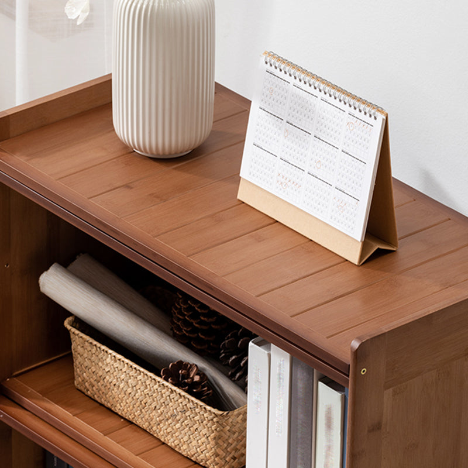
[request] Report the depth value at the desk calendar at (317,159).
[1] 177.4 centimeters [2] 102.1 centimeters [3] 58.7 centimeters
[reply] 1
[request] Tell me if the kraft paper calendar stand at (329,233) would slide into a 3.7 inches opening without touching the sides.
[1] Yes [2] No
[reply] 2
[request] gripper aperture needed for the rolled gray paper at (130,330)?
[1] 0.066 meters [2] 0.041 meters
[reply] 2
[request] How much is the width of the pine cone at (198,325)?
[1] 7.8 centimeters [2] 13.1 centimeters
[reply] 1
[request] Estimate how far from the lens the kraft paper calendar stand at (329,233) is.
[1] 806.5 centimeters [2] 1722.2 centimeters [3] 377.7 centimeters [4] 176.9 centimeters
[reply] 4
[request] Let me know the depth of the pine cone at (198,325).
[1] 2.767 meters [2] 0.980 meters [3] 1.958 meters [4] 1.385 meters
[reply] 3
